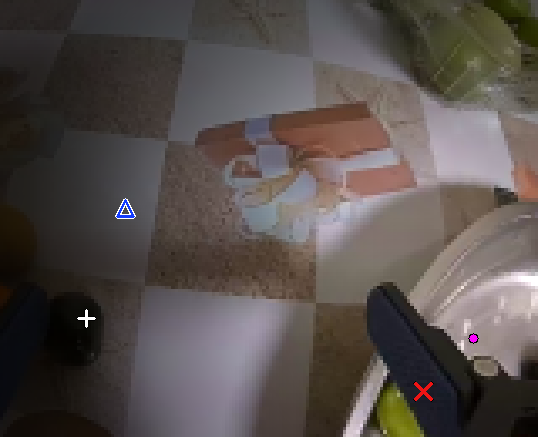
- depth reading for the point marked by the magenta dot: 0.157 m
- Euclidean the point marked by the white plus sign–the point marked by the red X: 0.102 m
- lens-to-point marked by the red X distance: 0.082 m
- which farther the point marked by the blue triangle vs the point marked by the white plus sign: the point marked by the blue triangle
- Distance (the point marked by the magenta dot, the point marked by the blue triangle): 0.166 m
